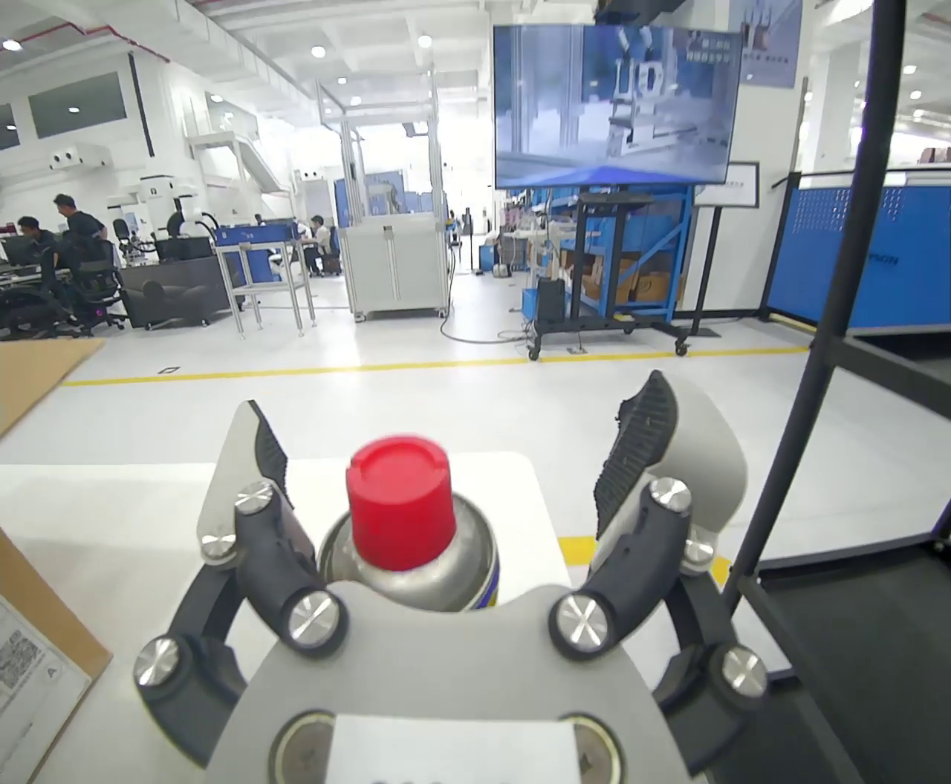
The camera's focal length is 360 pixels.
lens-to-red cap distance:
4 in
